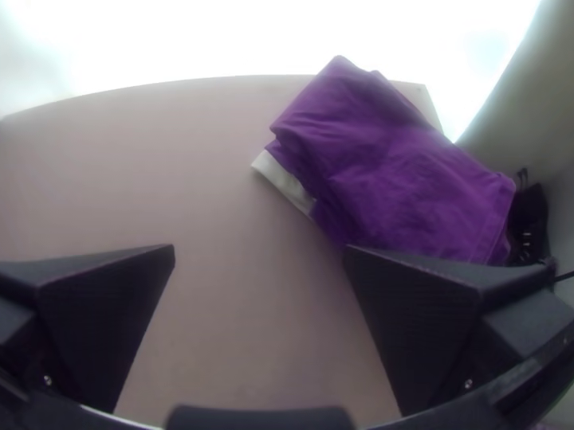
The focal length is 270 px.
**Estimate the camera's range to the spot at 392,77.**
Around 58.8 centimeters

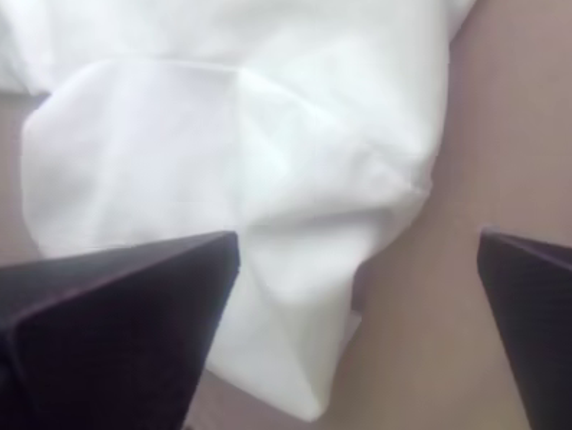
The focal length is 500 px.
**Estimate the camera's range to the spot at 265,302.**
Around 19.3 centimeters

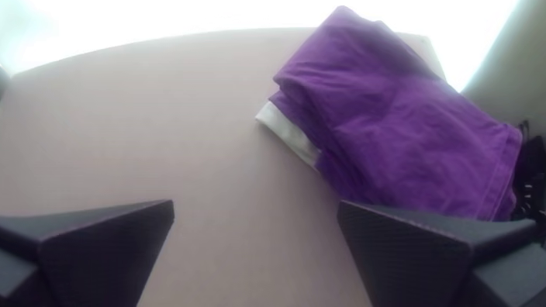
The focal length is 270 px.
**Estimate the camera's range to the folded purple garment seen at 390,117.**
Around 25.4 centimeters

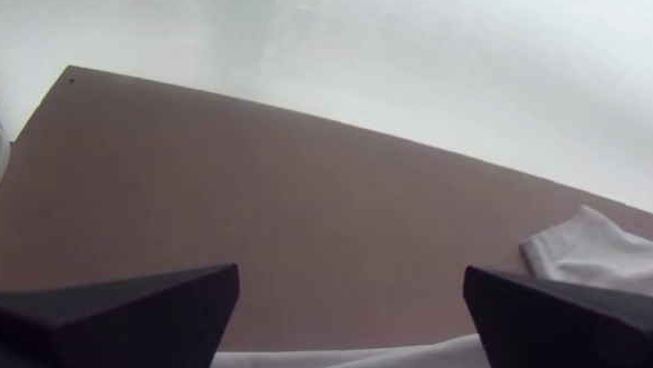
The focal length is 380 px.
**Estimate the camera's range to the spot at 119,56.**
Around 50.2 centimeters

